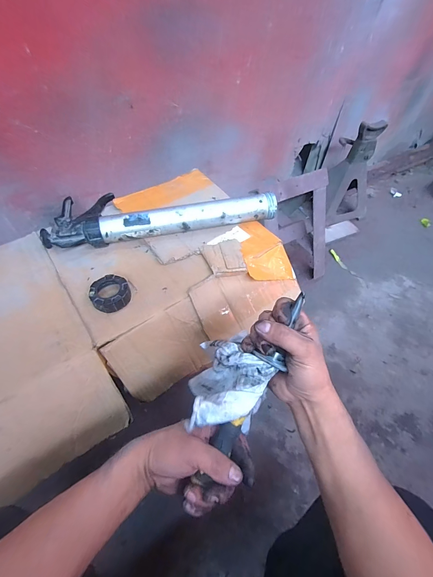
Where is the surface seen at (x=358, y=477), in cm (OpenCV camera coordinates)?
(14.5, 19.2, 27.6)

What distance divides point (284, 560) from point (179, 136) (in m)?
0.871

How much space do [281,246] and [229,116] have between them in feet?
1.480

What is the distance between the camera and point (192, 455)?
0.285 meters

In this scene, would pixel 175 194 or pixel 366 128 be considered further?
pixel 366 128

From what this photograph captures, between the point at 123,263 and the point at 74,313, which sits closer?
the point at 74,313

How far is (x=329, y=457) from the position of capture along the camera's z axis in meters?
0.287

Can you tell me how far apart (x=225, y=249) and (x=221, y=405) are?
32.5 centimetres

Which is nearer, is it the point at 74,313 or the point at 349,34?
the point at 74,313

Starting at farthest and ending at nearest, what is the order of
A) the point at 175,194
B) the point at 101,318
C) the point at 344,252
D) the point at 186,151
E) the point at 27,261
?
the point at 344,252
the point at 186,151
the point at 175,194
the point at 27,261
the point at 101,318

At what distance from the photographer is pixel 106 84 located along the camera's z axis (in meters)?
0.552

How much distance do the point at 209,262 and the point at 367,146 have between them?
795mm

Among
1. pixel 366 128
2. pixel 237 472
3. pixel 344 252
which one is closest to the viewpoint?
pixel 237 472

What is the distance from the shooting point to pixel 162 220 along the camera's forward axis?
54.3 centimetres

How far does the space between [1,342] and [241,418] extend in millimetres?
386

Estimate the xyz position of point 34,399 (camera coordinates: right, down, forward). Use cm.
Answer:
(-26.4, 16.1, 39.2)

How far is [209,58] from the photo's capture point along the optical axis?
24.43 inches

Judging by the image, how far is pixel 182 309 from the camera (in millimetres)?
488

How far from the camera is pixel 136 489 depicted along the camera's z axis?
29.6 cm

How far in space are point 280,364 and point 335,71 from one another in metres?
0.973

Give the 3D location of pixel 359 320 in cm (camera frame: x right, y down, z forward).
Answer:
(46.1, 10.4, 87.1)

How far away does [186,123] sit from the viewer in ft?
2.290

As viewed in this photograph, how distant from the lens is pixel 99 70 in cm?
53.0
